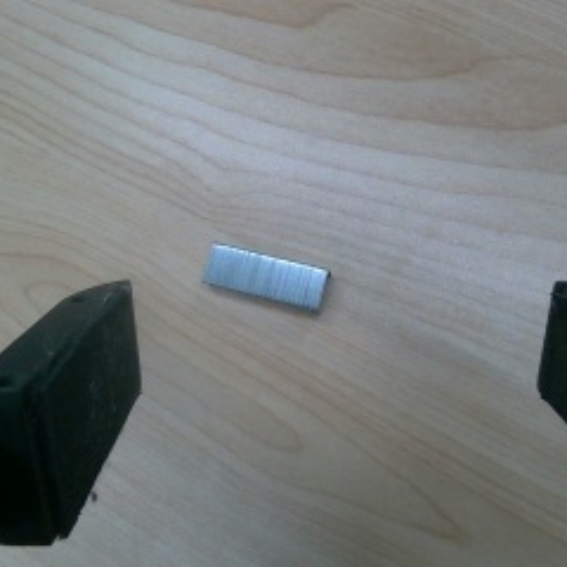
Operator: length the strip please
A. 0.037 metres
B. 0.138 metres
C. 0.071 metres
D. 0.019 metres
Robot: A. 0.037 metres
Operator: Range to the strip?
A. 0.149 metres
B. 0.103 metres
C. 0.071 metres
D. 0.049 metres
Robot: A. 0.149 metres
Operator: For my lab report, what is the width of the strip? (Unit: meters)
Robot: 0.012 metres
